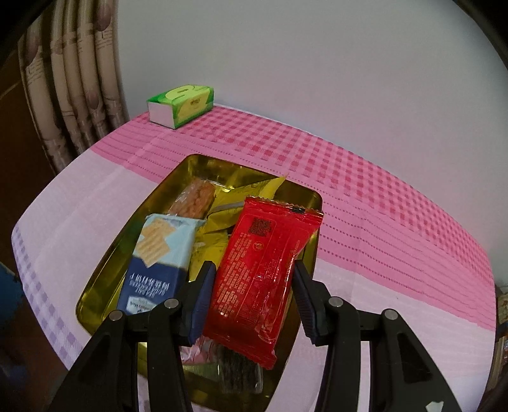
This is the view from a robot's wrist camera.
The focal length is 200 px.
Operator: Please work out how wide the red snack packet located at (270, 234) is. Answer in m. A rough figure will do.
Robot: 0.04m
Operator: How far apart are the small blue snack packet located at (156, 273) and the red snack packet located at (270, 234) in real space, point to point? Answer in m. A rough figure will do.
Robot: 0.10m
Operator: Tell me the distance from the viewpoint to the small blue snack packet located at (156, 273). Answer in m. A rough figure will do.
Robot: 0.14m
